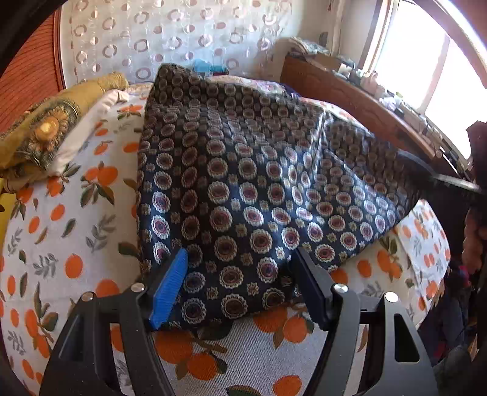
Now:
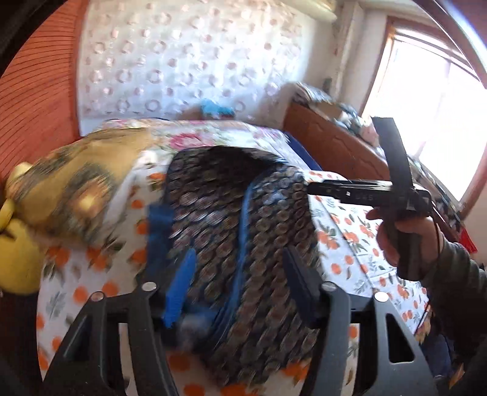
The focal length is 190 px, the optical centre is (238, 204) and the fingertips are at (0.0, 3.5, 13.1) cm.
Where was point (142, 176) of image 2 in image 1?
[113, 111]
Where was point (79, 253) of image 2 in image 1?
[40, 185]
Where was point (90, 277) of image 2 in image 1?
[45, 203]
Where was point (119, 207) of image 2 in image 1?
[84, 136]
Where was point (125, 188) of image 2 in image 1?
[92, 119]
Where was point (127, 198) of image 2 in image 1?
[92, 130]
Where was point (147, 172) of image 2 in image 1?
[119, 106]
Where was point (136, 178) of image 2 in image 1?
[106, 112]
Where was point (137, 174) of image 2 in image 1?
[107, 109]
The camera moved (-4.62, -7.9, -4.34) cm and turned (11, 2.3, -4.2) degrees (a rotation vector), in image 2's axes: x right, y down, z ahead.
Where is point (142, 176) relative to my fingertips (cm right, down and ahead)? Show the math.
Same point in image 1: (113, 111)
Lens distortion: too large to triangulate
Estimated depth ≈ 30.0 cm
Right of the camera ≈ -16.9 cm
Down from the camera ≈ -4.9 cm
From the fingertips = (right, down, depth) - fingertips = (-16.9, -4.9, 30.0) - (0.0, 3.5, 13.1) = (-16.9, -8.4, 16.9) cm
Between the fingers? no
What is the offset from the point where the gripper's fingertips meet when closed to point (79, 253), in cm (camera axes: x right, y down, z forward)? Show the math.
Same point in image 1: (40, 185)
Lens distortion: too large to triangulate
Estimated depth ≈ 17.4 cm
Right of the camera ≈ -20.6 cm
Down from the camera ≈ 6.4 cm
From the fingertips = (right, down, depth) - fingertips = (-20.6, 6.4, 17.4) - (0.0, 3.5, 13.1) = (-20.6, 2.9, 4.3) cm
Between the fingers? no
